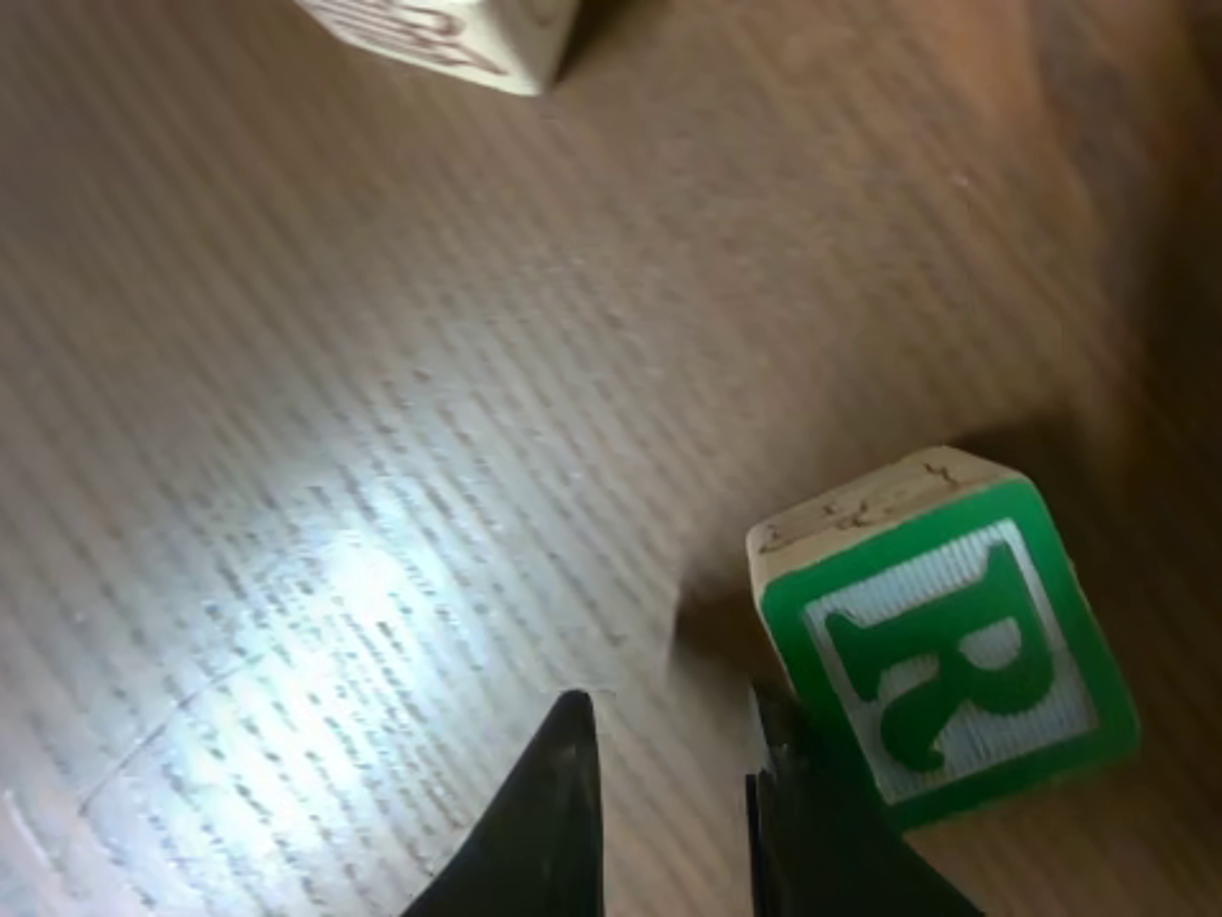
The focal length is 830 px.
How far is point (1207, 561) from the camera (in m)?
0.107
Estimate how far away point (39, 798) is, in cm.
12.7
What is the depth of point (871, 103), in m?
0.105
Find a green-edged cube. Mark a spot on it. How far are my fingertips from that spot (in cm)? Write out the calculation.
Where the fingertips would meet: at (646, 758), depth ≈ 9.5 cm
Green-edged cube: at (930, 625), depth ≈ 8.3 cm
Forward = object depth - fingertip depth = 8.3 - 9.5 = -1.2 cm
Right of the fingertips ≈ 2.8 cm
Down from the fingertips ≈ -1.8 cm
Total distance = sqrt(forward^2 + right^2 + down^2) = sqrt((-1.2)^2 + 2.8^2 + (-1.8)^2) = 3.5 cm
